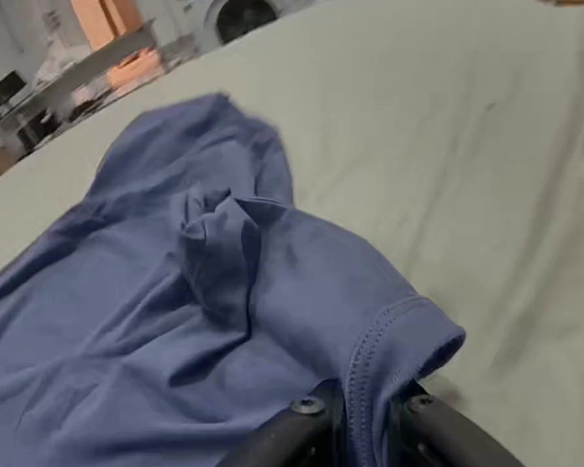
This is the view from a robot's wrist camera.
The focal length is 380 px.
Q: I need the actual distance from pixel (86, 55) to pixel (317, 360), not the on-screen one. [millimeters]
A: 2433 mm.
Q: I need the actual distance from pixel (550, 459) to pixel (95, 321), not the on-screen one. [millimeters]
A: 222 mm.
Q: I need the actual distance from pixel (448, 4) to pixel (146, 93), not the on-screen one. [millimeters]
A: 648 mm.
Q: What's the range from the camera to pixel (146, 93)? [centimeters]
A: 78.2 cm.
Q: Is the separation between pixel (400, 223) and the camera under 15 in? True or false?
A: True.
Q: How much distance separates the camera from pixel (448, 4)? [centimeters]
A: 50.5 cm.
